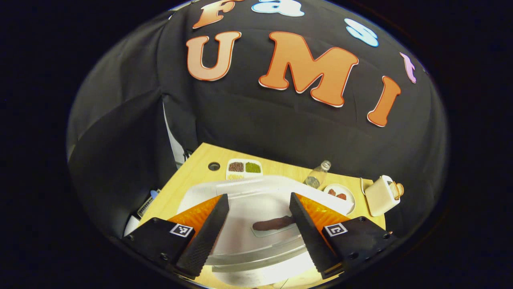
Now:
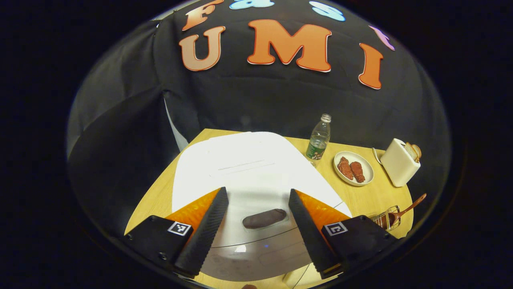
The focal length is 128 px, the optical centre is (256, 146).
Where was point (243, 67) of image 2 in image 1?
[252, 87]
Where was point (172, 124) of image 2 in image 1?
[168, 130]
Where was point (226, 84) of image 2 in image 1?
[230, 101]
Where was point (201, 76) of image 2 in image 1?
[205, 86]
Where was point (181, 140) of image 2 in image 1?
[177, 147]
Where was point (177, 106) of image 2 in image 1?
[175, 111]
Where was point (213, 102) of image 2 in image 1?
[214, 116]
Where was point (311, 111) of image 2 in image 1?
[310, 142]
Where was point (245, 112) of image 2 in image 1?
[246, 133]
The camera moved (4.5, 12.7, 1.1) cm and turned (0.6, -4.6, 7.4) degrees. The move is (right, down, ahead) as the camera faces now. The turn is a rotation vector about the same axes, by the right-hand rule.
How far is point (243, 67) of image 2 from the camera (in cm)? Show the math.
In image 1: (252, 87)
Lens distortion: too large to triangulate
Depth ≈ 45.8 cm
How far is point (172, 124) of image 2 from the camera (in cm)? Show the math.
In image 1: (168, 130)
Lens distortion: too large to triangulate
Depth ≈ 78.8 cm
